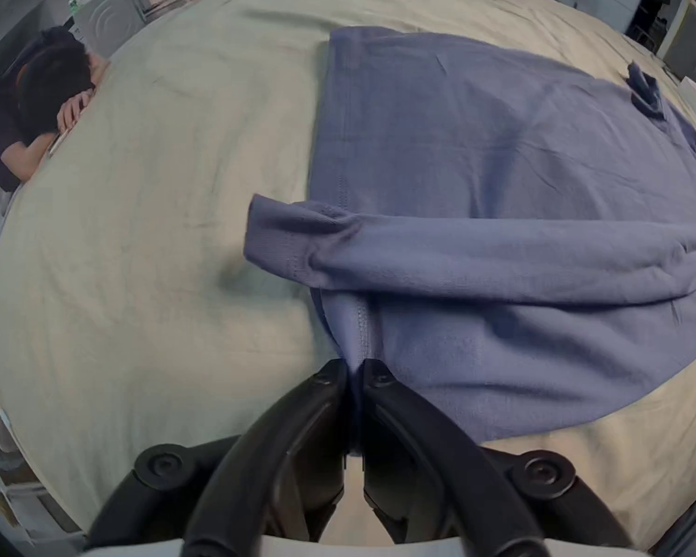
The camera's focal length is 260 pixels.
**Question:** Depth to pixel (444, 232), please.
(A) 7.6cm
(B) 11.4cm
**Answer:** (B) 11.4cm

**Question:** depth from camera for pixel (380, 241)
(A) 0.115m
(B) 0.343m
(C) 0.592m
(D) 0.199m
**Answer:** (A) 0.115m

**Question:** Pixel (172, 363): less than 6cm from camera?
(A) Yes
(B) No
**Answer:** (B) No

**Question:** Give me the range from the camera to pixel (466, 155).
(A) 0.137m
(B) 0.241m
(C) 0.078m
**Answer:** (A) 0.137m

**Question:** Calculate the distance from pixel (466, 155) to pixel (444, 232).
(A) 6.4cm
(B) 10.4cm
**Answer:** (A) 6.4cm

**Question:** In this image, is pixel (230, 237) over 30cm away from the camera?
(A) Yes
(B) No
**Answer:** (B) No

